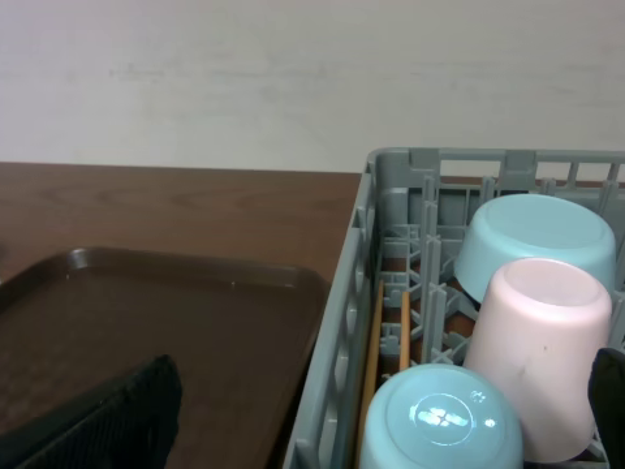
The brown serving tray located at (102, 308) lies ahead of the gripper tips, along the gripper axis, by 23 centimeters.
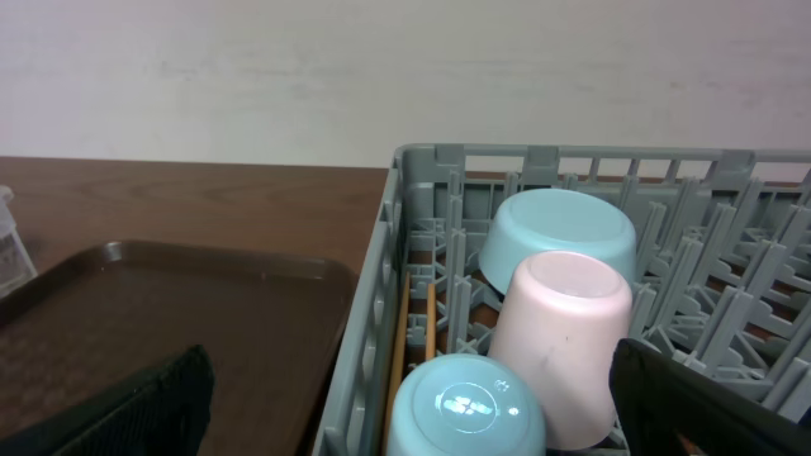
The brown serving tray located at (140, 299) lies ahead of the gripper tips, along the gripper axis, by 23 centimeters.
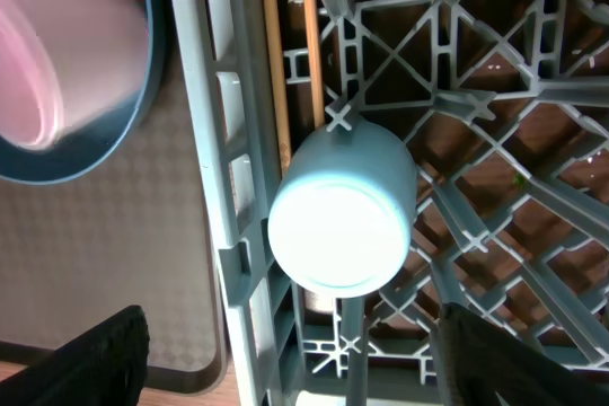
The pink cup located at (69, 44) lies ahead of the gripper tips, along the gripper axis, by 12 centimeters.
